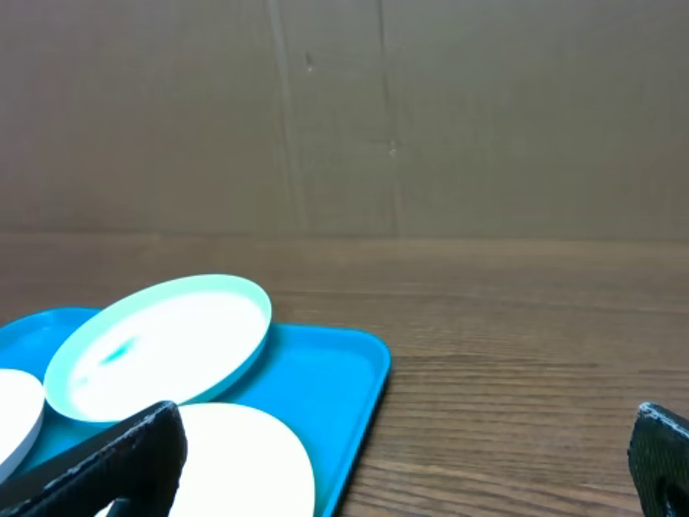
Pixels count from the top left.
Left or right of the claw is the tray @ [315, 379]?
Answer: My answer: left.
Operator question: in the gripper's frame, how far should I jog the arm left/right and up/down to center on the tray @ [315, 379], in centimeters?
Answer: It's 7.7 centimeters to the left and 18.4 centimeters down.
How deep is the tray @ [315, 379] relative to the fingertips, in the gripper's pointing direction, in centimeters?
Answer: About 23.9 centimeters, forward only.
